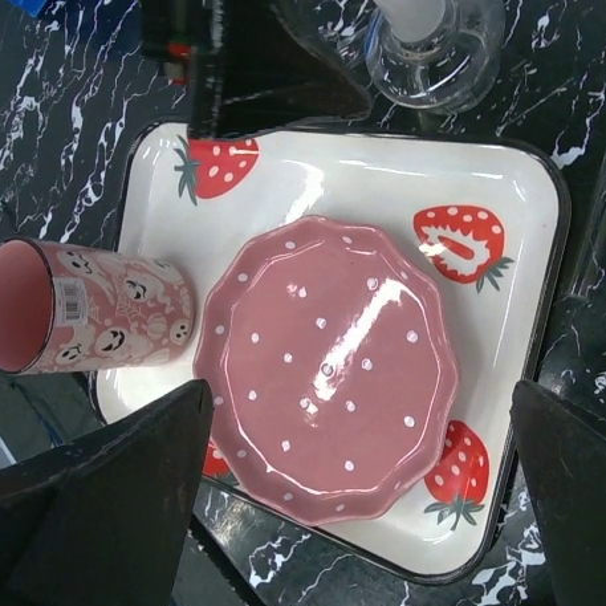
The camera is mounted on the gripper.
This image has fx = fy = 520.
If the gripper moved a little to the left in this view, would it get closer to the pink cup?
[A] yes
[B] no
[A] yes
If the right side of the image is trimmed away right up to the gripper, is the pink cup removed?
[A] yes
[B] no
[B] no
